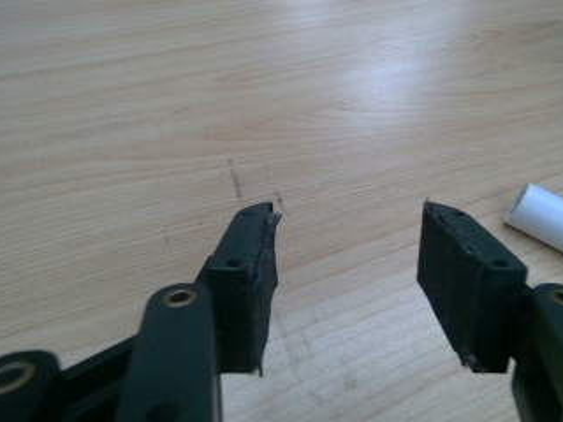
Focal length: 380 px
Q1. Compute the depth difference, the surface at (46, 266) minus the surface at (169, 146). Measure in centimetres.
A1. -4.7

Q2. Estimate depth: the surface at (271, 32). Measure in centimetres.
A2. 32.0

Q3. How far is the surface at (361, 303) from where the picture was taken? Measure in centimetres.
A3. 18.3

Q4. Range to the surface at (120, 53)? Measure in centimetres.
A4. 30.0

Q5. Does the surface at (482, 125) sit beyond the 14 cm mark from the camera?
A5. Yes

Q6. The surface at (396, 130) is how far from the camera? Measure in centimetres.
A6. 25.3

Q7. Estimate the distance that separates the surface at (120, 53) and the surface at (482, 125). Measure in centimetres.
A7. 27.3

